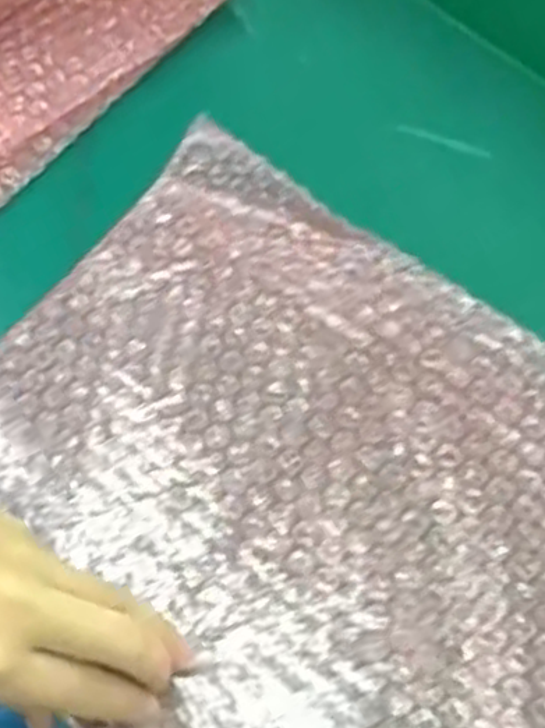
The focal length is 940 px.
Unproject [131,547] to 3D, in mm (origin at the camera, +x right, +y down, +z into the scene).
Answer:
(-54, 71, 352)

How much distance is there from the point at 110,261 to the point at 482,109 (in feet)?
0.63

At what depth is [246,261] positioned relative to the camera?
415 millimetres

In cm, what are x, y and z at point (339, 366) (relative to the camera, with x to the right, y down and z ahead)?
(2.6, 0.2, 39.2)

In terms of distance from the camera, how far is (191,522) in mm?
357

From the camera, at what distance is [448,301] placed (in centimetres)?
41.0

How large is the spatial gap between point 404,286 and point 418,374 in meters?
0.04

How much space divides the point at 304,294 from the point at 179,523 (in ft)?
0.38

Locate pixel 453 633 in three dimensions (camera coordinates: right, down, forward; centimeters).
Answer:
(6.4, 9.7, 34.2)

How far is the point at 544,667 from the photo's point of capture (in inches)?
13.33

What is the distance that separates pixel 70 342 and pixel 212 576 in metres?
0.12

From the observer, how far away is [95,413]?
0.38 metres

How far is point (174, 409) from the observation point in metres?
0.38

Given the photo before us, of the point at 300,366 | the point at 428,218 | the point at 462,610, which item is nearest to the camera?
the point at 462,610

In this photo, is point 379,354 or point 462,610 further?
point 379,354

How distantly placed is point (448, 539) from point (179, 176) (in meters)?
0.20

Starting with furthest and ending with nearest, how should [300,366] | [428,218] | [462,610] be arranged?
1. [428,218]
2. [300,366]
3. [462,610]

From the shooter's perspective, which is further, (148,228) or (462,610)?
(148,228)

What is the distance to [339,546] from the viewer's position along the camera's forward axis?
1.171 feet

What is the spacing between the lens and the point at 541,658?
340 millimetres

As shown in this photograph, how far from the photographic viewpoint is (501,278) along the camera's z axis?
0.46 metres

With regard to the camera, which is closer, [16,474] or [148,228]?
[16,474]

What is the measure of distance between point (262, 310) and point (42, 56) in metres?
0.17
